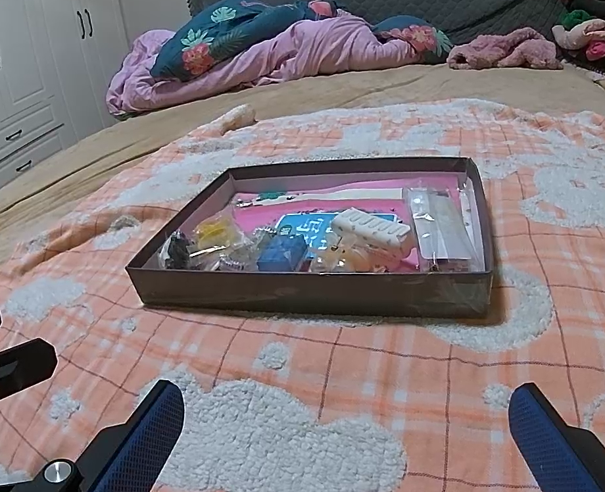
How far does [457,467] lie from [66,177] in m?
1.10

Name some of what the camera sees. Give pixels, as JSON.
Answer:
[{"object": "blanket", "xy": [548, 383]}]

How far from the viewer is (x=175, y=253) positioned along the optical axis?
0.34 m

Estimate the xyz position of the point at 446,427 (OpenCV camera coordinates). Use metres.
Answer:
(0.078, 0.099, 0.196)

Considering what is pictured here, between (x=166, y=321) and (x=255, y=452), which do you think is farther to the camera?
(x=166, y=321)

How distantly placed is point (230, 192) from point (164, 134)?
2.286 feet

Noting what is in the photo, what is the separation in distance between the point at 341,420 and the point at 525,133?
1.924 feet

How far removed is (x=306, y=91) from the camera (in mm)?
1211

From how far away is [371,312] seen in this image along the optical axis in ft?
0.93

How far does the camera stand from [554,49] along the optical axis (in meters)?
1.15

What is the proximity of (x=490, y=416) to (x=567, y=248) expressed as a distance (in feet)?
0.62

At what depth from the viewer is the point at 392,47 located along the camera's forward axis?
1.41 metres

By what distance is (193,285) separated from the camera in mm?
320

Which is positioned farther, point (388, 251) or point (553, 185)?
point (553, 185)

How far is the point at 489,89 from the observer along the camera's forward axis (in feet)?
3.01

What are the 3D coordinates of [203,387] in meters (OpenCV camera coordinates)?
(-0.069, 0.094, 0.256)

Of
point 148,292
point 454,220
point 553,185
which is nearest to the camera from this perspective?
point 454,220

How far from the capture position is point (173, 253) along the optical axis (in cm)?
33.5
